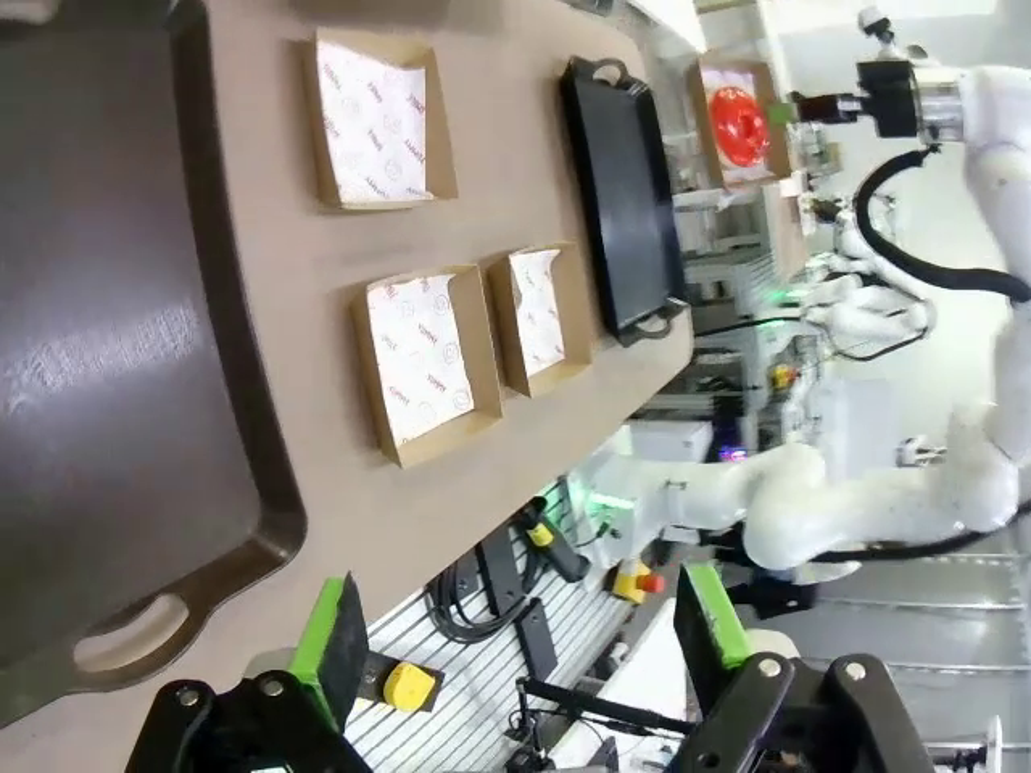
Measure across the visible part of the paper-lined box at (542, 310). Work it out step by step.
Actual size ≈ 15.3 cm
Opposite edges: (533, 248), (555, 387)
Apparent size = √((555 - 533)² + (387 - 248)²) = 141 px
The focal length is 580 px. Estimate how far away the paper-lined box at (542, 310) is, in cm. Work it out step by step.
Depth = focal length · actual size / apparent size = 580 · 15.3 / 141 = 62.9 cm
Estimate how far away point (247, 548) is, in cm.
35.0
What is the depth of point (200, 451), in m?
0.33
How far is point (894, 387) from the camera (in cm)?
219.0
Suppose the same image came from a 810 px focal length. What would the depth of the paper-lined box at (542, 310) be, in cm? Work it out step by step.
Depth = focal length · actual size / apparent size = 810 · 15.3 / 141 = 87.9 cm
